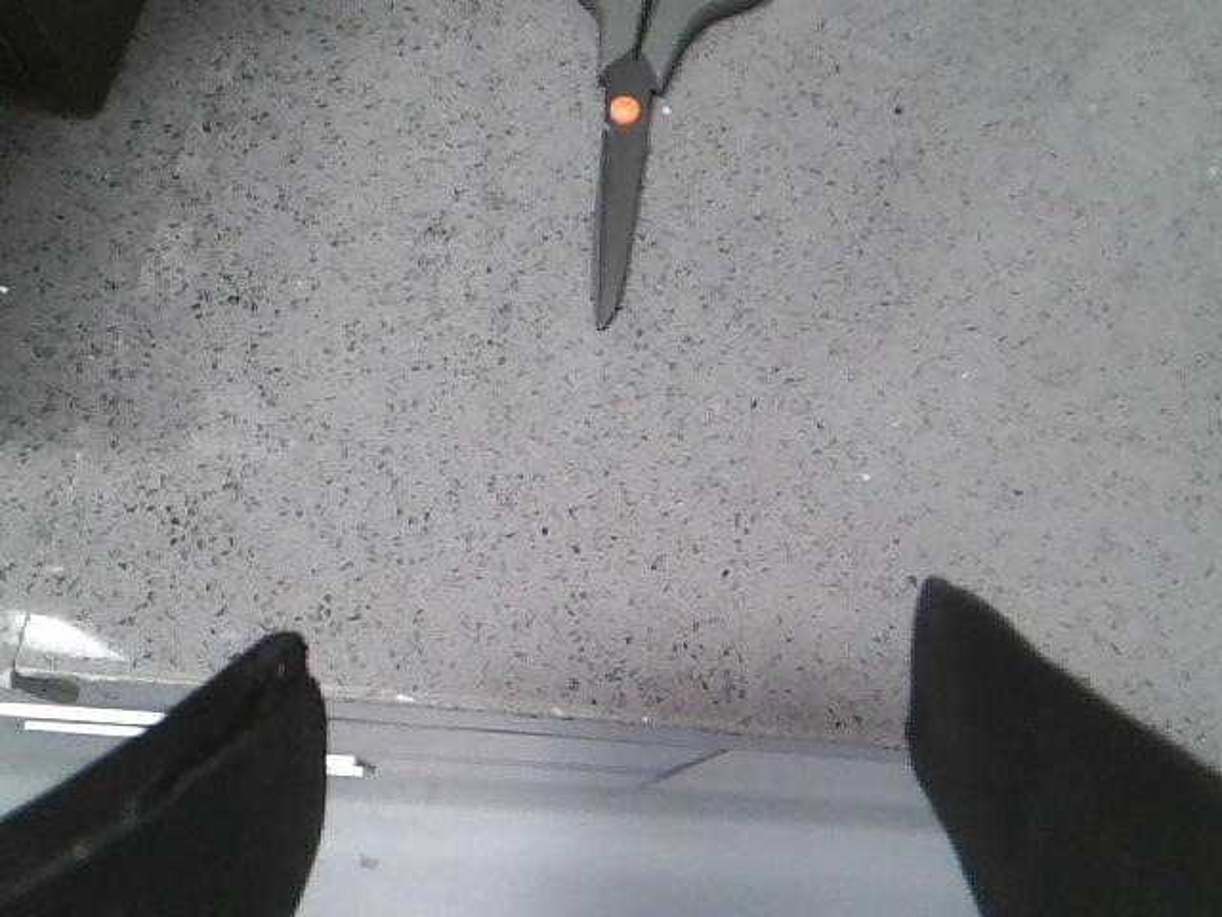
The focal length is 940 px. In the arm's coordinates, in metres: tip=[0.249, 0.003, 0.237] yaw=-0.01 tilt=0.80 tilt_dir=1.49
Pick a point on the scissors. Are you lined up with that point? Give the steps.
Scissors: pixel (621, 134)
Going straight down, the gripper lands at: (591, 787)
Offset right in the image ≈ 0.011 m
Offset up in the image ≈ 0.204 m
Image right, in the arm's axes = (cos(yaw), sin(yaw)) = (cos(-0.01), sin(-0.01)) = (1.000, -0.010)
Image up, in the arm's axes = (-sin(yaw), cos(yaw)) = (0.010, 1.000)
Move = offset right * image right + offset up * image up = 0.011 * (1.000, -0.010) + 0.204 * (0.010, 1.000) = (0.013, 0.204) m
New position = tip + move = (0.249, 0.003) + (0.013, 0.204) = (0.262, 0.207) m
Distance to move = sqrt(0.013^2 + 0.204^2) = 0.204 m
Lined up (within 0.02 m)? 0.204 >= 0.02, so no
